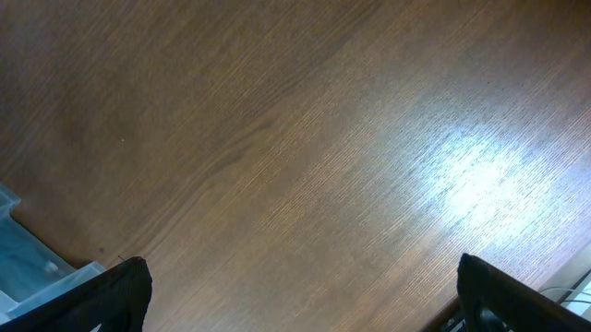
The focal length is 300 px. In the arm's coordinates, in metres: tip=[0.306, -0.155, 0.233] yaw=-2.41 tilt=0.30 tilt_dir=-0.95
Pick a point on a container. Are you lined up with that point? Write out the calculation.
Container: pixel (28, 271)
Where the gripper would land: (286, 168)
Offset right in the image ≈ -0.294 m
Offset up in the image ≈ -0.119 m
Image right, in the arm's axes = (cos(yaw), sin(yaw)) = (cos(-2.41), sin(-2.41)) = (-0.744, -0.668)
Image up, in the arm's axes = (-sin(yaw), cos(yaw)) = (0.668, -0.744)
Move = offset right × image right + offset up × image up = -0.294 × (-0.744, -0.668) + (-0.119) × (0.668, -0.744) = (0.139, 0.285) m
New position = tip + move = (0.306, -0.155) + (0.139, 0.285) = (0.445, 0.130) m
Distance to move = √(0.139² + 0.285²) = 0.317 m
Lined up (within 0.02 m)? 0.317 ≥ 0.02, so no
